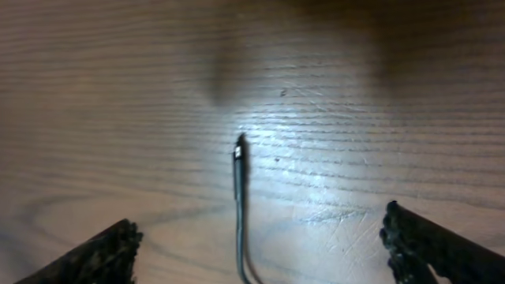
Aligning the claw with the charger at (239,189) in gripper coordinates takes 0.7 centimeters to the left and 2.3 centimeters down.
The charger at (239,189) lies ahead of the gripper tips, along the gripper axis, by 6.1 centimeters.
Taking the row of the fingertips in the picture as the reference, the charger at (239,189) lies above it.
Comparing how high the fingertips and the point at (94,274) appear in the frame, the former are higher.
